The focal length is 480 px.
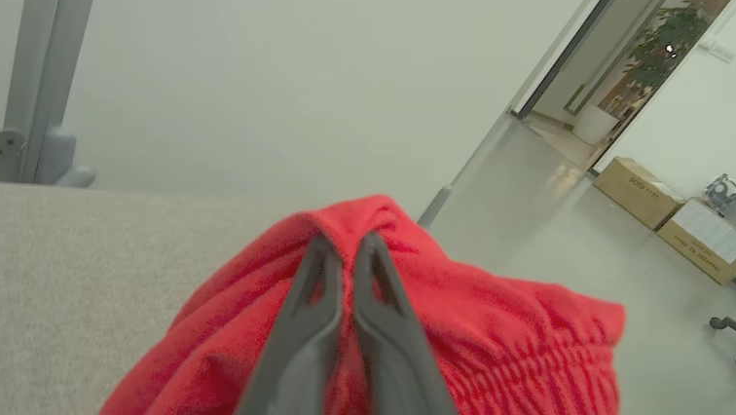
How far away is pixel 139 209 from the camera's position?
36.9cm

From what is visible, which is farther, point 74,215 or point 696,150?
point 696,150

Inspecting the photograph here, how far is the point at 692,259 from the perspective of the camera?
284.8cm

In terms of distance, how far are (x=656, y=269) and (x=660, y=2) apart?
2203mm

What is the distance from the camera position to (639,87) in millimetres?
3665

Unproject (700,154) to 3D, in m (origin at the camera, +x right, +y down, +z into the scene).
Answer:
(1.956, -0.312, 2.906)

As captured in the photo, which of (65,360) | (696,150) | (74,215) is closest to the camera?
(65,360)

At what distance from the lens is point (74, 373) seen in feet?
0.77

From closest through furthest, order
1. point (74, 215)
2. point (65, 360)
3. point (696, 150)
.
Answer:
point (65, 360) < point (74, 215) < point (696, 150)

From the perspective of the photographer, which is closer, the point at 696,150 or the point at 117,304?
the point at 117,304

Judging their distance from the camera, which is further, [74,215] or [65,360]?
[74,215]

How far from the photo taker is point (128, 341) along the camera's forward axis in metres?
0.27

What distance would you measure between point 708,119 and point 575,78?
116.2 centimetres

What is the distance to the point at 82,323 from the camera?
0.26m

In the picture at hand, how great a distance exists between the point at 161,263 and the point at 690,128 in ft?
11.07

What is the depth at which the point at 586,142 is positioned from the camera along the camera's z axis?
3.91m

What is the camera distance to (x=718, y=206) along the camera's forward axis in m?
2.81

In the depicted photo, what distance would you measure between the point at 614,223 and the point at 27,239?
2.93 metres

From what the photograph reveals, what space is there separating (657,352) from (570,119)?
2756 millimetres

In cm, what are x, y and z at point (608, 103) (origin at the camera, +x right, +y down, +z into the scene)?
(185.4, -79.8, 380.4)

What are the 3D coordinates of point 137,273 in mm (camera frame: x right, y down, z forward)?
(-159, 45, 316)

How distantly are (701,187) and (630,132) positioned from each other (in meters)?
0.55

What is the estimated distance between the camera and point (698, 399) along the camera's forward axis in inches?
58.89
